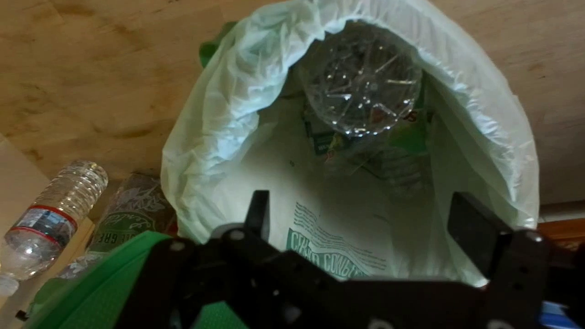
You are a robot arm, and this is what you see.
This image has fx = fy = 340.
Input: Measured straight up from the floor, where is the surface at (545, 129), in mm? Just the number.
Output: 0
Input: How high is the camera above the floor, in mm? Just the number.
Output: 368
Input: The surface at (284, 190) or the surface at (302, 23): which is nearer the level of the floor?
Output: surface at (284, 190)
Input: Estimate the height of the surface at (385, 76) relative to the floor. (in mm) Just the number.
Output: 203
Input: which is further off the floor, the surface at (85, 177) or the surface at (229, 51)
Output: surface at (229, 51)
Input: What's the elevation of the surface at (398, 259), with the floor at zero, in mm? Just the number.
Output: 187
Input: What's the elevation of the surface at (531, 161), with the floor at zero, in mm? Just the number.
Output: 212
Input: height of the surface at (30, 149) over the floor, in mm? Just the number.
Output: 0
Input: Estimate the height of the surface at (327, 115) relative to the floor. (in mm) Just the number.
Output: 211
